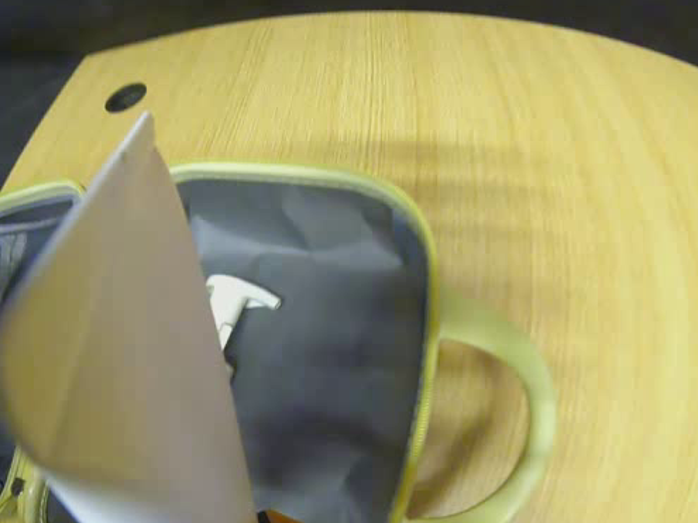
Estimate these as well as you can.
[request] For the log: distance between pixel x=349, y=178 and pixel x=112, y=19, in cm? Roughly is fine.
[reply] 44
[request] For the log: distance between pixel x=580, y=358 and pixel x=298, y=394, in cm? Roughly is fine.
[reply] 19
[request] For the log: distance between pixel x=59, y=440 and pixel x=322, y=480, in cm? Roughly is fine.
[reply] 20
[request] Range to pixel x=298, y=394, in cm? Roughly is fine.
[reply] 25
